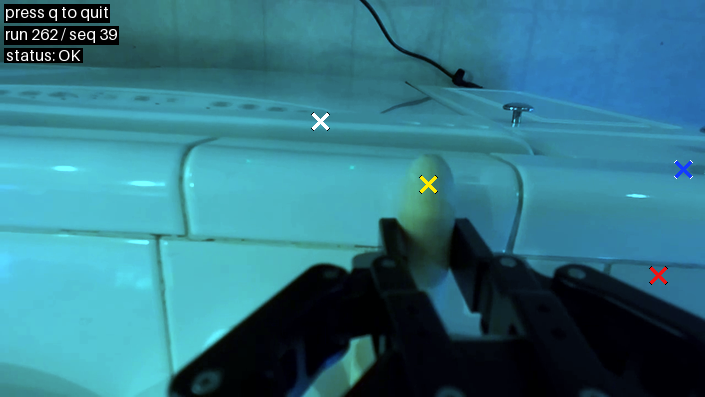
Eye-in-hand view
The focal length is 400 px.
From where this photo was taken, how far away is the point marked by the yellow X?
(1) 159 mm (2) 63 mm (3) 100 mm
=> 1
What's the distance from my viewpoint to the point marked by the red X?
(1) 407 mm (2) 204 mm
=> 2
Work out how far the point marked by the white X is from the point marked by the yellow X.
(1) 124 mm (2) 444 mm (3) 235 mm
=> 1
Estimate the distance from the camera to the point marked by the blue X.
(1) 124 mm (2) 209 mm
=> 2
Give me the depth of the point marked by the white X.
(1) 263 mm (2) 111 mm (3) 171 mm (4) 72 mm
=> 1
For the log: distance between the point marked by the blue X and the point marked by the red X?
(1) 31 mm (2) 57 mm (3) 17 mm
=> 2
